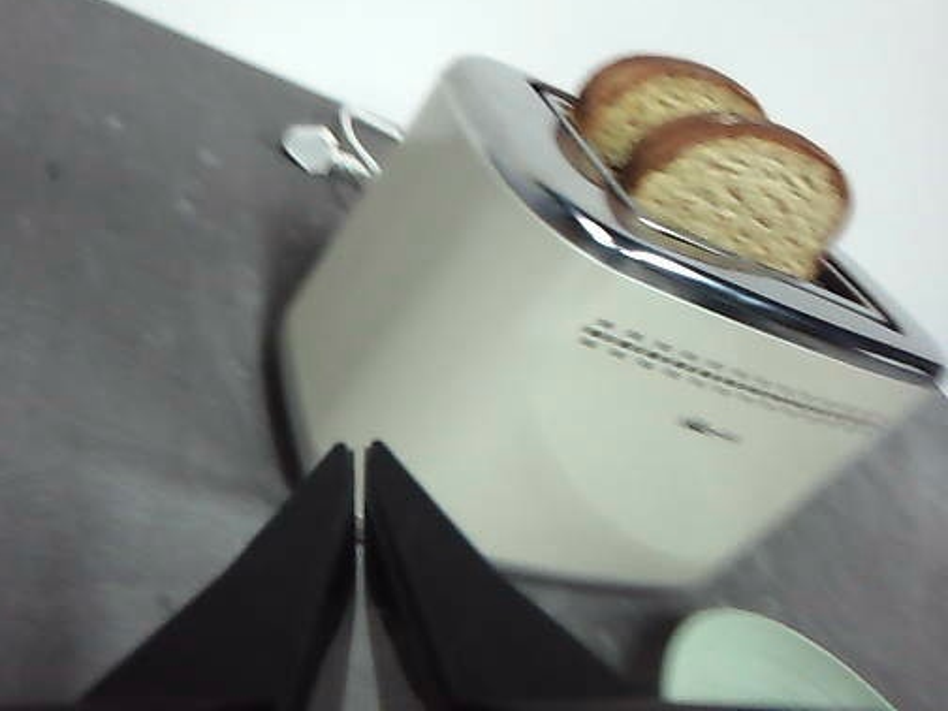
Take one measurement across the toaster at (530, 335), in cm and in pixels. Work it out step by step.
Physical size ≈ 24.9 cm
Opposite edges: (342, 224), (805, 498)
Apparent size = sqrt((805 - 342)^2 + (498 - 224)^2) = 538 px
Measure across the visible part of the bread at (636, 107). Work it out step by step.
Physical size ≈ 7.0 cm
Opposite edges: (578, 127), (728, 77)
Apparent size = sqrt((728 - 578)^2 + (127 - 77)^2) = 158 px
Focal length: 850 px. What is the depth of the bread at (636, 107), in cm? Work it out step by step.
Depth = focal length * physical size / apparent size = 850 * 7.0 / 158 = 37.7 cm
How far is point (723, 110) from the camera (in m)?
0.380
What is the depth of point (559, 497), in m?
0.353
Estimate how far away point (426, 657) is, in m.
0.076
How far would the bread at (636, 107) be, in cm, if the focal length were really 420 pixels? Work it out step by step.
Depth = focal length * physical size / apparent size = 420 * 7.0 / 158 = 18.6 cm
